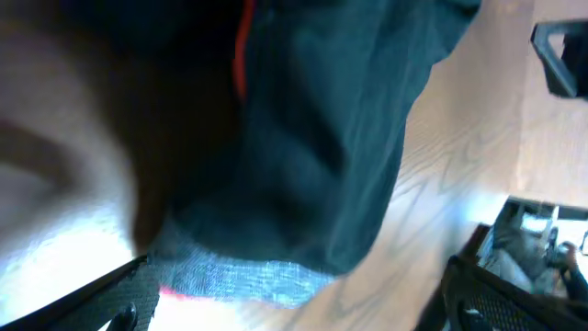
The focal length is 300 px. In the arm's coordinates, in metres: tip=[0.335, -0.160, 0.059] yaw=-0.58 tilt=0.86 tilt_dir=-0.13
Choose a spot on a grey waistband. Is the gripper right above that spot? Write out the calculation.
Grey waistband: pixel (249, 277)
Going straight down, the gripper lands at: (263, 257)
Error right in the image ~ 0.003 m
Error up in the image ~ -0.014 m
Image right, in the arm's axes = (cos(yaw), sin(yaw)) = (cos(-0.58), sin(-0.58)) = (0.836, -0.548)
Image up, in the arm's axes = (-sin(yaw), cos(yaw)) = (0.548, 0.836)
Move = error right * image right + error up * image up = 0.003 * (0.836, -0.548) + (-0.014) * (0.548, 0.836) = (-0.005, -0.013) m
New position = tip + move = (0.335, -0.160) + (-0.005, -0.013) = (0.330, -0.173) m
Distance to move = sqrt((-0.005)**2 + (-0.013)**2) = 0.014 m
Lined up (within 0.02 m)? 0.014 < 0.02, so yes
